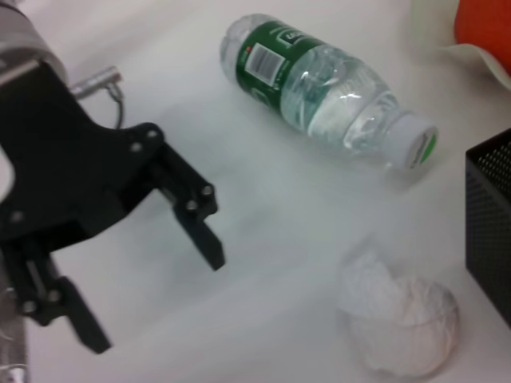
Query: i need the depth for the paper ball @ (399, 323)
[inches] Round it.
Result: about 10 inches
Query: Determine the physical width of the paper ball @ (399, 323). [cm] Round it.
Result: about 7 centimeters
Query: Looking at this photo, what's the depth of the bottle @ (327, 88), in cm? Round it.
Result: about 31 centimeters
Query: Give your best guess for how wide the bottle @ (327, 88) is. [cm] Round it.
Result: about 6 centimeters
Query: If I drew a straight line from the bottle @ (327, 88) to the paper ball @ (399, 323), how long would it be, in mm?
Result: about 147 millimeters
